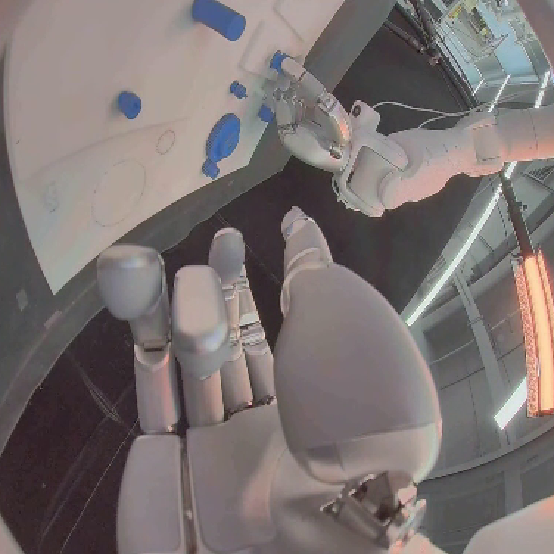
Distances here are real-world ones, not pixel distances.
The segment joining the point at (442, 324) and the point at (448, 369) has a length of 47.1 cm.
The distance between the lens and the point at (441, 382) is 181.9 cm.
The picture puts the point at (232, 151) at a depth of 26.8 cm.
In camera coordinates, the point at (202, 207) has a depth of 36.1 cm.
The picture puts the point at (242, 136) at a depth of 30.6 cm.
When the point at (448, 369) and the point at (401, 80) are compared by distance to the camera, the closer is the point at (401, 80).
